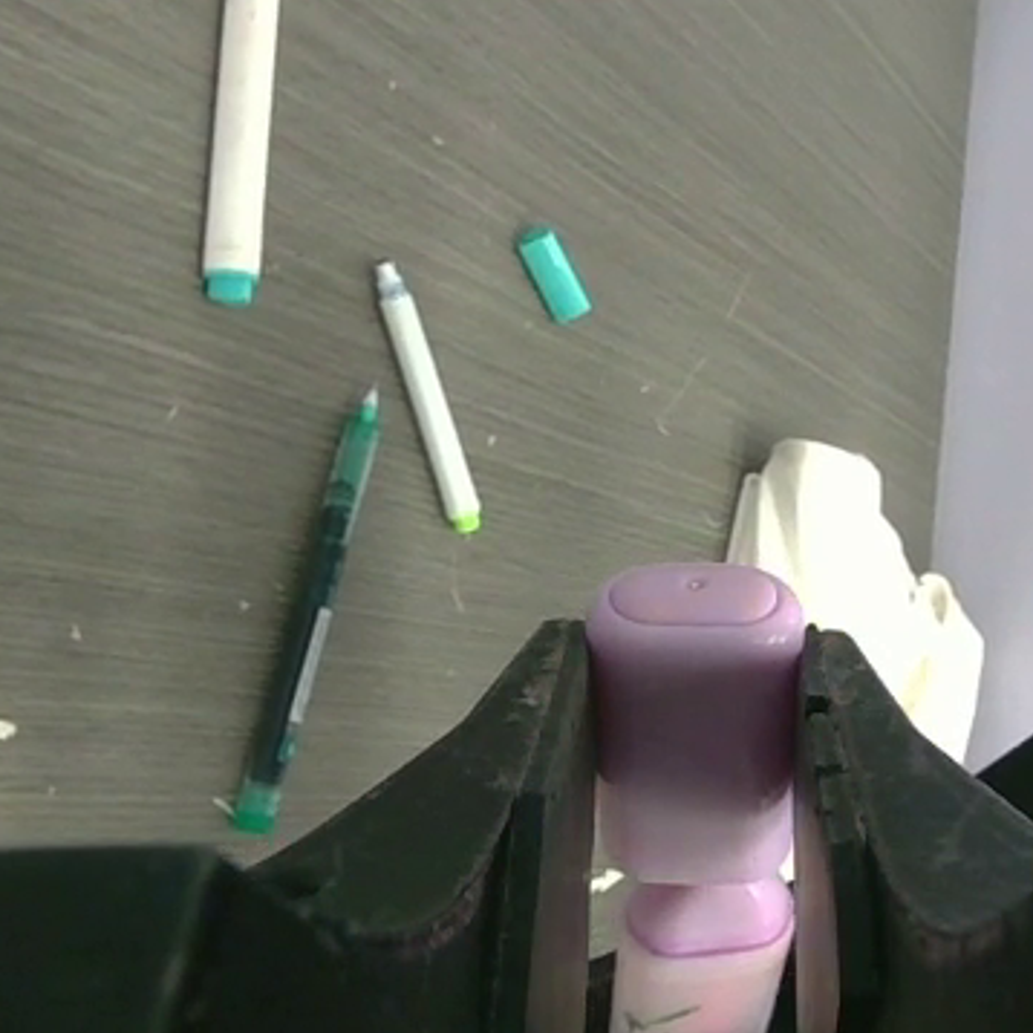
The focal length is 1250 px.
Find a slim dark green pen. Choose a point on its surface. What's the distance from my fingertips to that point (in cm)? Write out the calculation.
Where the fingertips would meet: pixel (686, 668), depth: about 14.9 cm
Slim dark green pen: pixel (304, 647), depth: about 32.0 cm
Forward = object depth - fingertip depth = 32.0 - 14.9 = 17.1 cm
Right of the fingertips: about -10.1 cm
Down from the fingertips: about 1.5 cm
Straight-line distance = sqrt(forward^2 + right^2 + down^2) = sqrt(17.1^2 + (-10.1)^2 + 1.5^2) = 19.9 cm
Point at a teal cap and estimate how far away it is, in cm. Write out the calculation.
Location: (541, 249)
Edge pixels: (531, 232), (574, 318)
Apparent size = sqrt((574 - 531)^2 + (318 - 232)^2) = 96 px
True size: about 3.1 cm
Depth = focal length * true size / apparent size = 1250 * 3.1 / 96 = 40.4 cm
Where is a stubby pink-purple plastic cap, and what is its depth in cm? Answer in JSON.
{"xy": [693, 624], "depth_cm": 13.1}
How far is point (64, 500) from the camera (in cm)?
27.2
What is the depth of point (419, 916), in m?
0.067
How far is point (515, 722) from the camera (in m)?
0.112
